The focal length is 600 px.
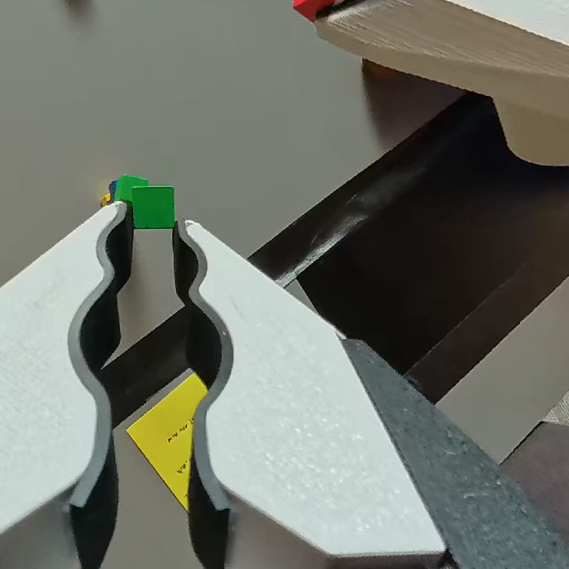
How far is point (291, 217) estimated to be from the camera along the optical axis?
0.995ft

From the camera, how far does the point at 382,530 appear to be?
0.071 meters

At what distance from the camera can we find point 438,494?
7.6 centimetres

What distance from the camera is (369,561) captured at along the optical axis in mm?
67

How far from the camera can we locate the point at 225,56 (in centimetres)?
28.8

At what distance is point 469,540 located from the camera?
72 mm

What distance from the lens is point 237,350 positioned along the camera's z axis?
0.306ft
